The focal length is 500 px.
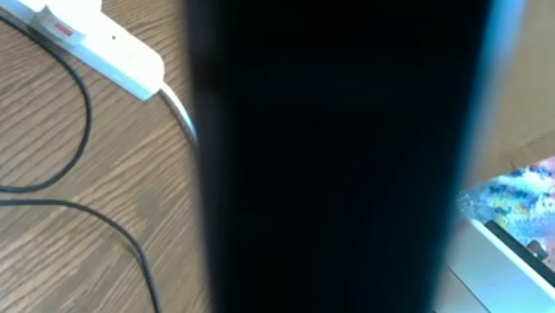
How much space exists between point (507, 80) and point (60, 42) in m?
0.718

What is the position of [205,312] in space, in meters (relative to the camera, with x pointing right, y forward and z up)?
(-0.079, 0.542, -0.172)

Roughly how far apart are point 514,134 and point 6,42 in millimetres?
816

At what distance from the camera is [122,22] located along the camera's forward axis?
2.084 ft

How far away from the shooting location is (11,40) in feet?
1.643

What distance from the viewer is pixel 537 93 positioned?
34.29 inches

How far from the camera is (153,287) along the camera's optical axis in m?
0.506

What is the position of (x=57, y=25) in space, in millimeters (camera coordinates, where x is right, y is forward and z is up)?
(-216, 500, 128)

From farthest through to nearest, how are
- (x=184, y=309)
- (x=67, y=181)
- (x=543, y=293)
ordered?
(x=184, y=309)
(x=67, y=181)
(x=543, y=293)

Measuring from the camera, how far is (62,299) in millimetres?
430

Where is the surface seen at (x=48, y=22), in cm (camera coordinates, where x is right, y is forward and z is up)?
(-22.4, 49.8, 13.1)

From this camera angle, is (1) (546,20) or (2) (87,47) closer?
(2) (87,47)

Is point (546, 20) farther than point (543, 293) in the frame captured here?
Yes

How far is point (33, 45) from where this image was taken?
51.8 centimetres

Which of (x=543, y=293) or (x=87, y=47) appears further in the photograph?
(x=87, y=47)

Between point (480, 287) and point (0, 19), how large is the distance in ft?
1.732

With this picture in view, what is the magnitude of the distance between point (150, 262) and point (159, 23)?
1.103 feet

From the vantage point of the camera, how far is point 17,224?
1.407 ft

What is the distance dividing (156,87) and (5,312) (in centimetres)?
30.2

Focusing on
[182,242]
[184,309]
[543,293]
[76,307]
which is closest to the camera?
[543,293]

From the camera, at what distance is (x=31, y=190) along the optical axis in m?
0.450

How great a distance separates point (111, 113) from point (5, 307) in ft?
0.789

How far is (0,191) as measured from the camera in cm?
42.9
